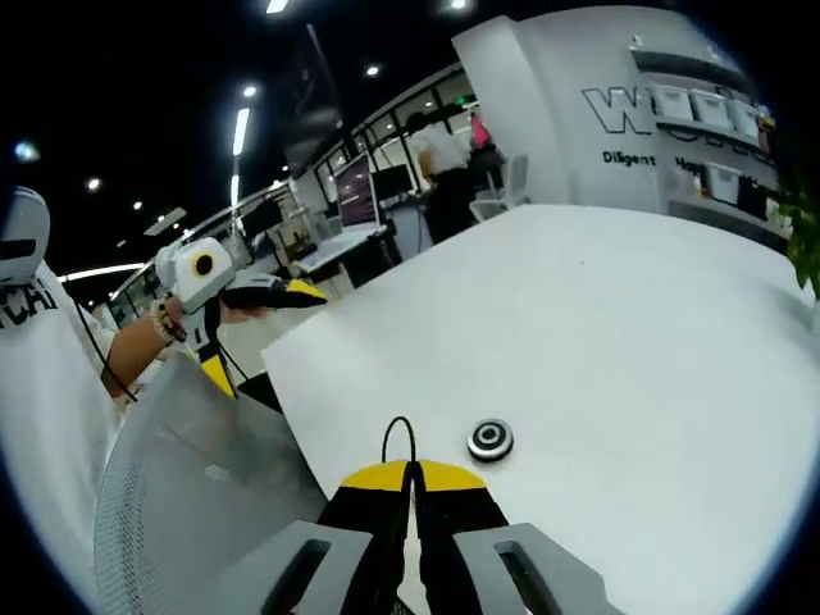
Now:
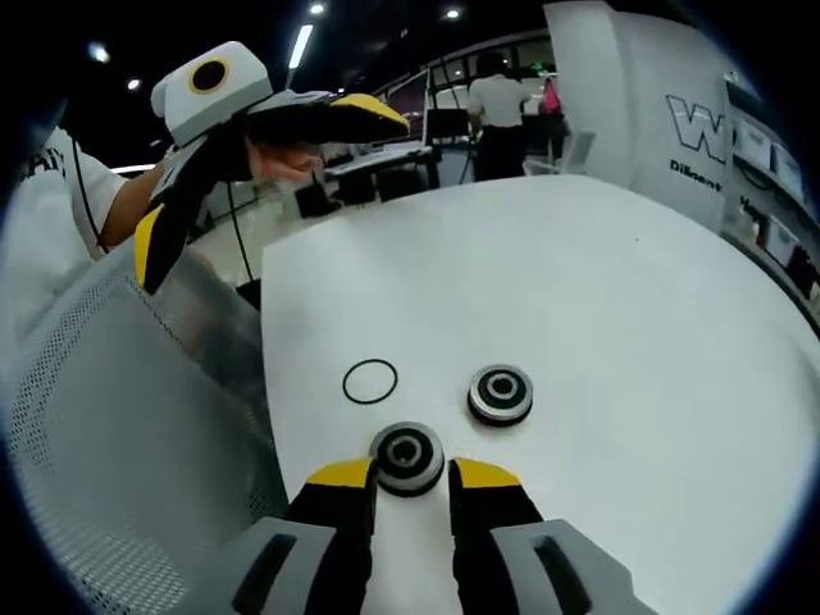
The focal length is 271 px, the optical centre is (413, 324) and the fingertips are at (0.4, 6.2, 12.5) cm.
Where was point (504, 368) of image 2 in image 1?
[488, 421]
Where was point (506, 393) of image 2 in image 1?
[492, 438]
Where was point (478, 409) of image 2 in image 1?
[474, 452]
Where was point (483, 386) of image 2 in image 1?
[476, 437]
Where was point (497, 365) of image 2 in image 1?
[483, 420]
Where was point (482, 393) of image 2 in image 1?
[476, 442]
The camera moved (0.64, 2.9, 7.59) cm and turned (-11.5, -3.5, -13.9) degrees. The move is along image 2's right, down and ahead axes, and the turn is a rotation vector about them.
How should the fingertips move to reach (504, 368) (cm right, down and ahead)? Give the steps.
Same point in image 1: (488, 421)
Lens distortion: small
With the camera's turn undone = (488, 421) rotated by (11.5, 3.5, 13.9) degrees = (483, 381)
Shift in x = 483 - 504 = -21 px
Pixels from centre = 483 - 413 = 70 px
Depth = (focal length · move right - pixels from centre · move ahead) / shift = (271 · 0.64 - 70 · 7.59) / (-21) = (173.44 - 531.3) / (-21) = -357.86 / (-21) = 17.0 cm
Right of the camera ≈ 6.0 cm
Down from the camera ≈ 2.9 cm
Offset = (right, down, depth) - fingertips = (6.0, 2.9, 17.0) - (0.4, 6.2, 12.5) = (5.6, -3.3, 4.5) cm
Is that point where the fingertips would close? no
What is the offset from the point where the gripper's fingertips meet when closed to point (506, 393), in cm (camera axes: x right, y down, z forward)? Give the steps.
Same point in image 1: (492, 438)
Lens distortion: small
With the camera's turn undone = (492, 438) rotated by (11.5, 3.5, 13.9) degrees = (482, 396)
Shift in x = 482 - 506 = -24 px
Pixels from centre = 482 - 413 = 69 px
Depth = (focal length · move right - pixels from centre · move ahead) / shift = (271 · 0.64 - 69 · 7.59) / (-24) = (173.44 - 523.71) / (-24) = -350.27 / (-24) = 14.6 cm
Right of the camera ≈ 5.4 cm
Down from the camera ≈ 4.0 cm
Offset = (right, down, depth) - fingertips = (5.4, 4.0, 14.6) - (0.4, 6.2, 12.5) = (5.0, -2.2, 2.1) cm
Is that point where the fingertips would close? no
